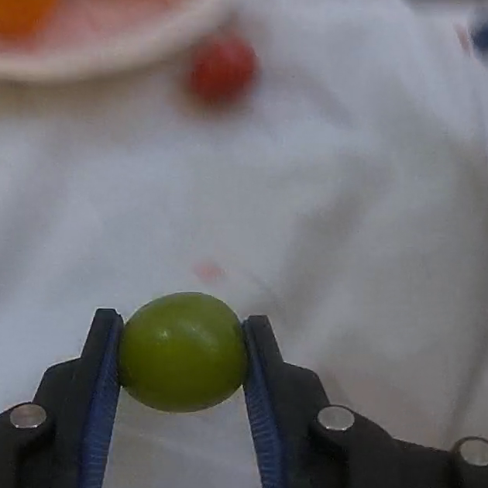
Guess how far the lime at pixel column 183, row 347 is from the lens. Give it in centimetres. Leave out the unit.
10.4
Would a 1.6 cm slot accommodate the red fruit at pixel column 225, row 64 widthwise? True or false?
False.
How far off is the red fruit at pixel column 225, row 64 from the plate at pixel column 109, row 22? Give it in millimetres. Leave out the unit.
65
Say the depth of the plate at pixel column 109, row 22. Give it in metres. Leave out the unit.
0.218
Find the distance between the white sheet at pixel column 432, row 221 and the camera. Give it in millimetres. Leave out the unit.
191
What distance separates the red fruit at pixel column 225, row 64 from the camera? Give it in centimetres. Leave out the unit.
19.6
